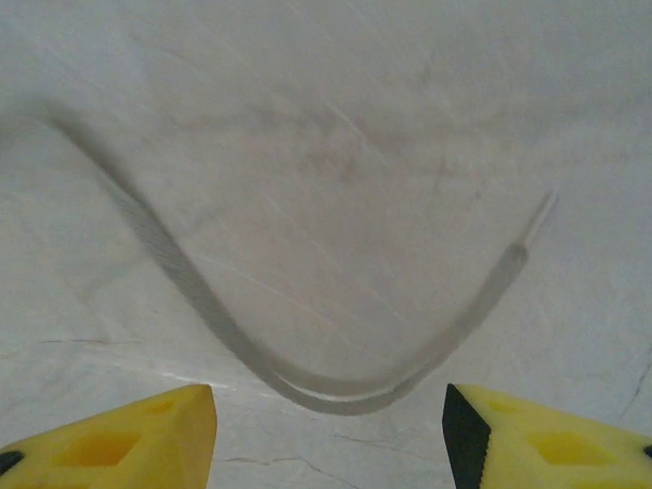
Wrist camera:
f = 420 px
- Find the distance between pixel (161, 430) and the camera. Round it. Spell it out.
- three inches
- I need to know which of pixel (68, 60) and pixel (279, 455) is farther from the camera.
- pixel (279, 455)
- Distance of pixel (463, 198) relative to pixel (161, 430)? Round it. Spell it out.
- four inches
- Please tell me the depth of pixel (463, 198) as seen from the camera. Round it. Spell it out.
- five inches
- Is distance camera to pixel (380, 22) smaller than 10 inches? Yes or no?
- yes
